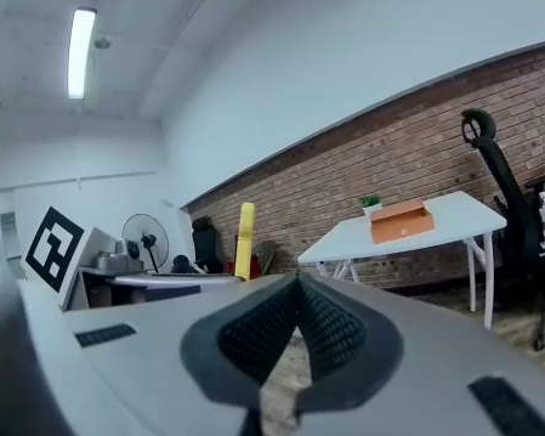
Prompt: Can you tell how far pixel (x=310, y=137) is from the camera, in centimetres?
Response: 131.7 cm.

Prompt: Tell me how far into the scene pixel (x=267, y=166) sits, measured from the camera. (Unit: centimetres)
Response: 179.6 cm.

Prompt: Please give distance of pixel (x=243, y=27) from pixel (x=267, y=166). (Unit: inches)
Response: 64.5 in.

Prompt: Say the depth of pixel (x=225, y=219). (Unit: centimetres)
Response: 250.8 cm.

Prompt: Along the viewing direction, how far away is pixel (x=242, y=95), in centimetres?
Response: 161.5 cm.

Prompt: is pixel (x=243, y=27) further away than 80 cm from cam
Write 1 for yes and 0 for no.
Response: 1

